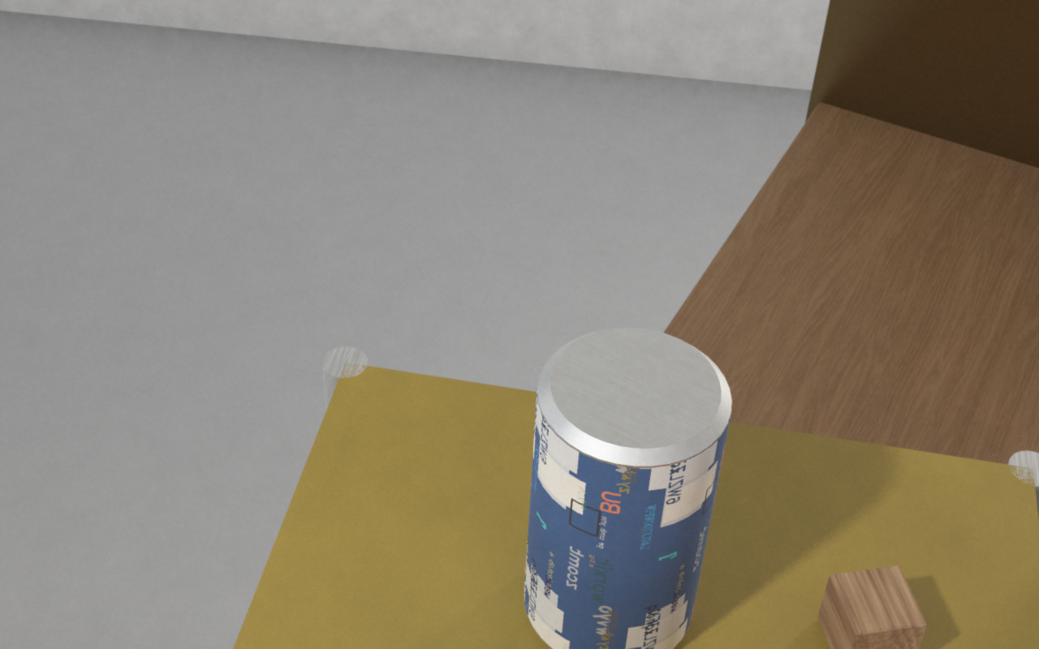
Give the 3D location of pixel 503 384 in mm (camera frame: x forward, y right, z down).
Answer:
(2527, -27, 103)

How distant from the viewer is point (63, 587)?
2175mm

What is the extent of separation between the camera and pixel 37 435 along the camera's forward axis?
239.9 cm

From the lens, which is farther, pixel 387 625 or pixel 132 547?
pixel 132 547

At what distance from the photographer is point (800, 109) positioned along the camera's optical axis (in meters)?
3.188

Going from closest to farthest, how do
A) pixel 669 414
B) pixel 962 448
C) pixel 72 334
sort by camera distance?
pixel 669 414 < pixel 962 448 < pixel 72 334

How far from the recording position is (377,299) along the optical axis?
2677 millimetres

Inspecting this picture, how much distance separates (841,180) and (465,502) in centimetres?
91.4

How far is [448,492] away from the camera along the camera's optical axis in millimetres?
616

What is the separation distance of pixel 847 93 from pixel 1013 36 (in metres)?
0.181

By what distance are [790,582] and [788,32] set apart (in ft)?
8.908

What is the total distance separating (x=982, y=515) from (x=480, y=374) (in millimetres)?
1943

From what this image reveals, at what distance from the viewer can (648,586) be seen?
20.31 inches

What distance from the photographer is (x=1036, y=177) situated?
144.9 cm

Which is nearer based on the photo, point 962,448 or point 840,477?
point 840,477

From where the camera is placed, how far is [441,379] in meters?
0.666

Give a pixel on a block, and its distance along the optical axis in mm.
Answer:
(871, 611), 544 mm

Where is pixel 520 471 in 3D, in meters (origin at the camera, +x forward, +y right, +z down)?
(0.626, 0.001, 0.063)
